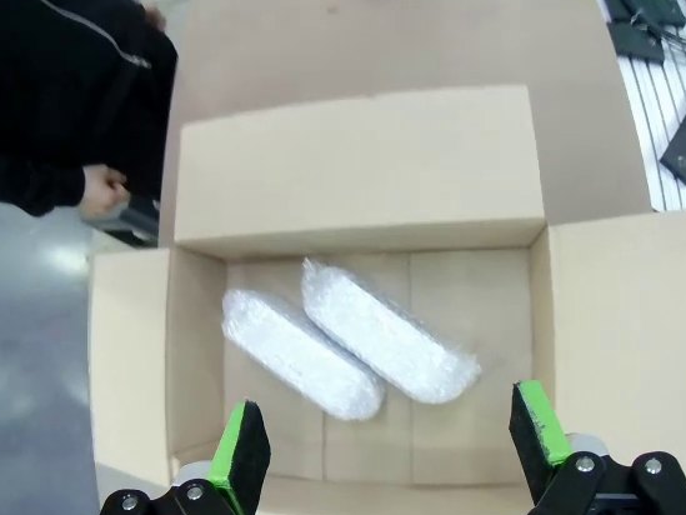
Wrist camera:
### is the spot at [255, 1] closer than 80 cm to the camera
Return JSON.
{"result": true}

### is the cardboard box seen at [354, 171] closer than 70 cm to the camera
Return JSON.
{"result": true}

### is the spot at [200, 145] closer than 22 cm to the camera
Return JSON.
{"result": false}

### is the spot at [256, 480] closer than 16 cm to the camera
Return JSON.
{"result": true}

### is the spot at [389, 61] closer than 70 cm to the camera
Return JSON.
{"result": true}

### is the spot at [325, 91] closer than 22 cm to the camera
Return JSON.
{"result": false}

